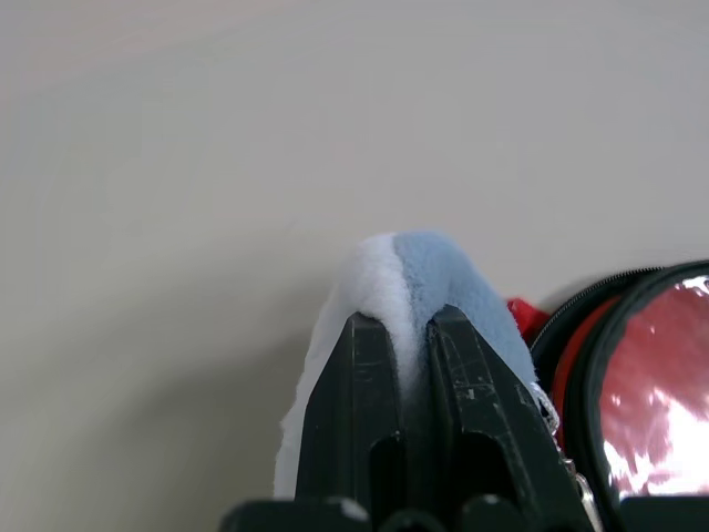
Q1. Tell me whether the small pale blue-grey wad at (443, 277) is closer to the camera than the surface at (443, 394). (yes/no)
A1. No

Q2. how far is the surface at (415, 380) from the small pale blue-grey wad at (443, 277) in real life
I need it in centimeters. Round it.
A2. 3

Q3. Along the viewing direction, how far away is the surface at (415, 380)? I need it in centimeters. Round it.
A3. 8

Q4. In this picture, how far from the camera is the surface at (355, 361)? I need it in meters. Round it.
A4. 0.07

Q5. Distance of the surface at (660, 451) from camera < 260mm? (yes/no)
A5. Yes

